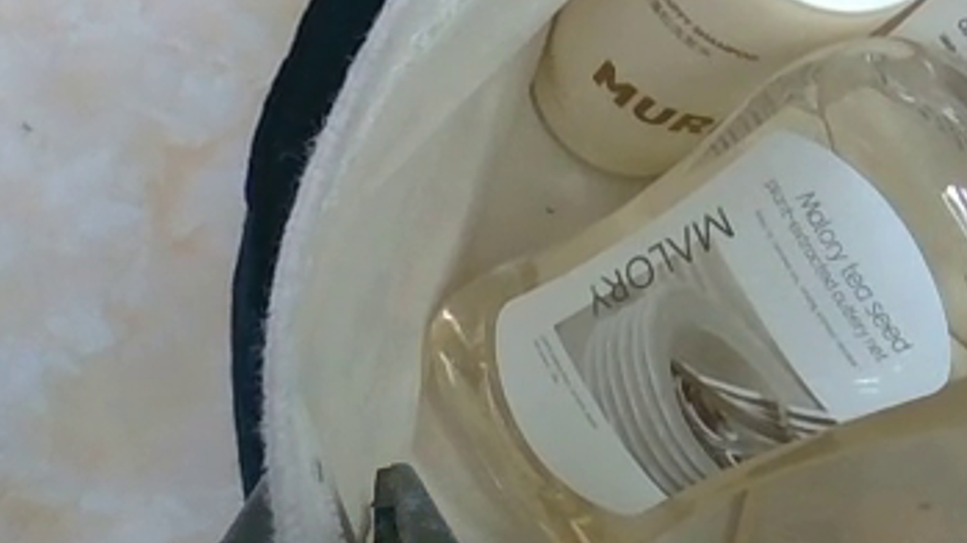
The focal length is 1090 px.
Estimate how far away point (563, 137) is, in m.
0.33
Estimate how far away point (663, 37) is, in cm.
26.3
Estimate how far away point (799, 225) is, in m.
0.23
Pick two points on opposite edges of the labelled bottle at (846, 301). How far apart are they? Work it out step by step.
Real span ≈ 8.3 cm
Edge pixels: (768, 87), (894, 430)
Span in the image = √((894 − 768)² + (430 − 87)²) = 365 px
